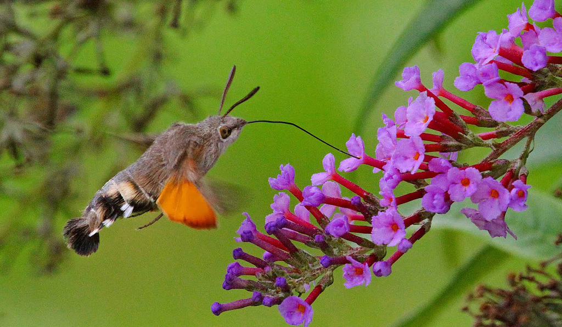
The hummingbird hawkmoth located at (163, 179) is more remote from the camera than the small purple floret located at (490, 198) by 5 cm.
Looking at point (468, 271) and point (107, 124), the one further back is point (107, 124).
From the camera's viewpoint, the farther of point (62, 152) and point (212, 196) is point (62, 152).
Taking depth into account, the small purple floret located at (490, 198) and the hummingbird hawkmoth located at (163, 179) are 7 cm apart.
